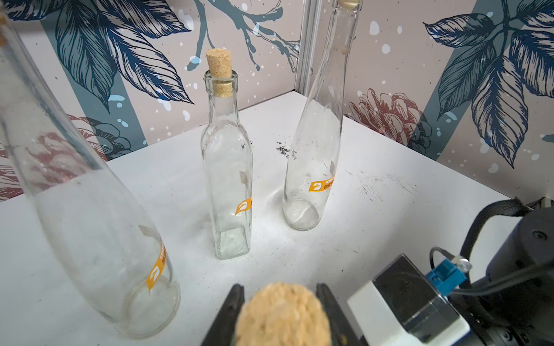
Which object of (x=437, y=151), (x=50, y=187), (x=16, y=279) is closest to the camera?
(x=50, y=187)

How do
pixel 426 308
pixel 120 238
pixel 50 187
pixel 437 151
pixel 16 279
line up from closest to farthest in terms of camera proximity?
1. pixel 426 308
2. pixel 50 187
3. pixel 120 238
4. pixel 16 279
5. pixel 437 151

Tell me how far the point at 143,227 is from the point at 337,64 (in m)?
0.248

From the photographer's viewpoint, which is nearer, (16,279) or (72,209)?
(72,209)

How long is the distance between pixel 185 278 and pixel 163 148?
31.3 cm

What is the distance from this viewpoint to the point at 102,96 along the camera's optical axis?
0.455m

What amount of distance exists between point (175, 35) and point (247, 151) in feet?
1.356

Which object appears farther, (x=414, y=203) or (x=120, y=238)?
(x=414, y=203)

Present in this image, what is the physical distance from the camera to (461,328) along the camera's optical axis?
12.2cm

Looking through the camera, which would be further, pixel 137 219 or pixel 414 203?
pixel 414 203

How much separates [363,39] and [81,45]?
0.661 m

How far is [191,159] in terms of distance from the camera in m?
0.512

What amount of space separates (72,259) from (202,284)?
0.186 m

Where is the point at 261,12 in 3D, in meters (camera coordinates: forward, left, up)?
(0.618, 0.043, 0.421)

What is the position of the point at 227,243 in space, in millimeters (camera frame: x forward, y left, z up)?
(325, 70, -93)

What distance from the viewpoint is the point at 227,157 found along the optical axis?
237 mm

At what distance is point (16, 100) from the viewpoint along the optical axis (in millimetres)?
116

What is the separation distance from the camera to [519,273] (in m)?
0.145

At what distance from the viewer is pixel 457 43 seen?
0.495 metres

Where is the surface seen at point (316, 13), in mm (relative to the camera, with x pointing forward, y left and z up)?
(711, -125, 481)

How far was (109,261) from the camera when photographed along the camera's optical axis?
0.182m

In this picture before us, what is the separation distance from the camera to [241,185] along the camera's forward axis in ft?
0.860

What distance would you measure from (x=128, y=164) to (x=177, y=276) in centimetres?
27.8
